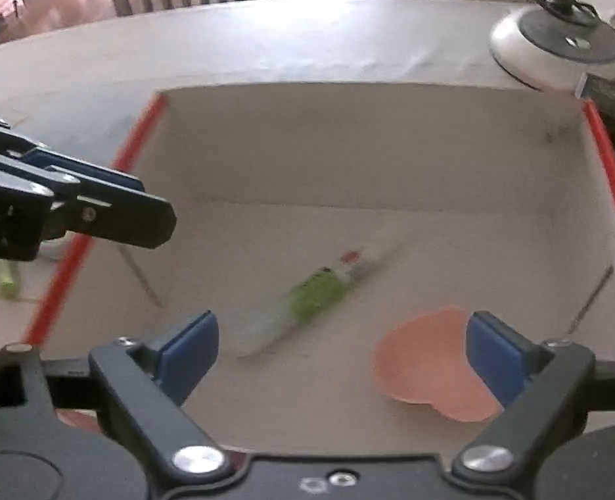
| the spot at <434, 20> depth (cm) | 51.9 |
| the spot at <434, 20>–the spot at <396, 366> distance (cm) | 43.3 |
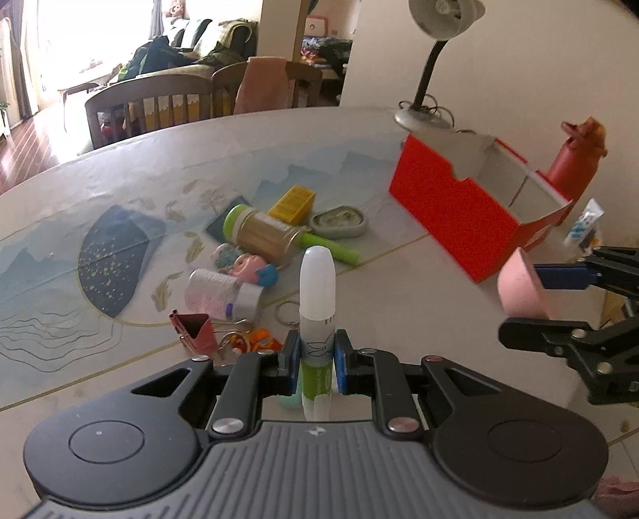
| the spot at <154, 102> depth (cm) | 79.4 |
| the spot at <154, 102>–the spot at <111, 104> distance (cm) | 15.6 |
